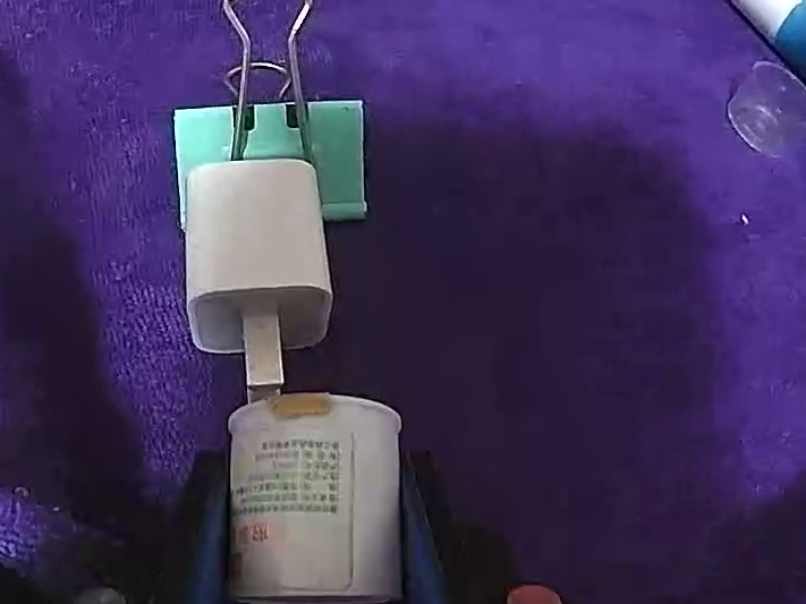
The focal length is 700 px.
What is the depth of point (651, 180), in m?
0.17
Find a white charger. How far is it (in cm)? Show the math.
Location: (256, 257)
Endpoints: (186, 281), (329, 275)
Span in the image = √((329 - 186)² + (281 - 275)²) = 143 px
Actual span ≈ 2.5 cm
Distance from the camera = focal length × actual span / span in the image = 700 × 2.5 / 143 = 12.2 cm
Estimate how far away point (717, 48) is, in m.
0.21
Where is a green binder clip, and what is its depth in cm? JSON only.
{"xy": [325, 134], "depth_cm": 14.7}
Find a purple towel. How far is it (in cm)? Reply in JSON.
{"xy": [665, 355], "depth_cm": 14.6}
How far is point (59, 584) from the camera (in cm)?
9.3
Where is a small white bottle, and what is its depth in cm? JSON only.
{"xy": [798, 11], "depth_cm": 18.8}
